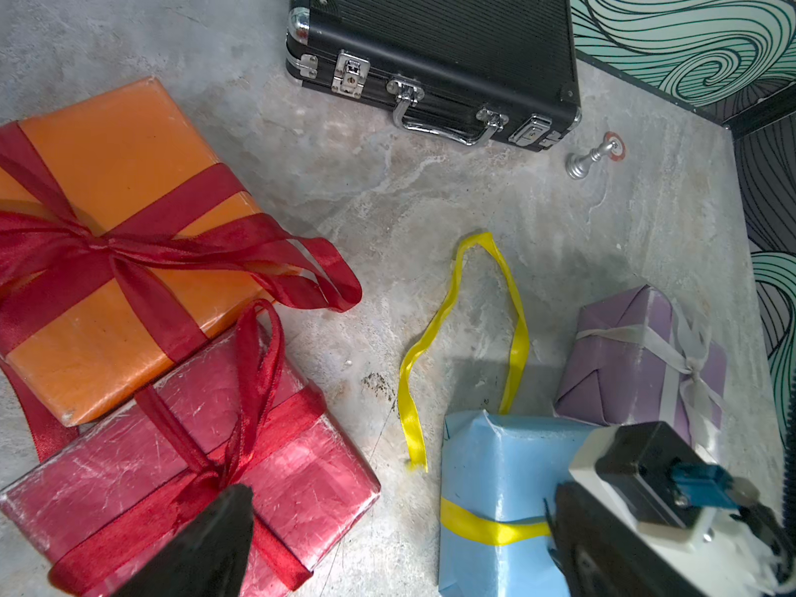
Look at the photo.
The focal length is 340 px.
In this photo, with respect to the light blue box at <506, 456>, does the orange box at <118, 146> appear left or right?
left
Which way along the image's horizontal axis does the light blue box at <506, 456> need to go to meet the red box at <314, 483>? Reply with left or right.
left
Hey, is the silvery white bow at <682, 351> at most 10 inches away from the gripper's fingertips if you measure in a straight line? True or false?
False
If the robot picked up the silvery white bow at <682, 351>, which way would it have to carry it in the image to reach the orange box at <118, 146>, down or up?
up
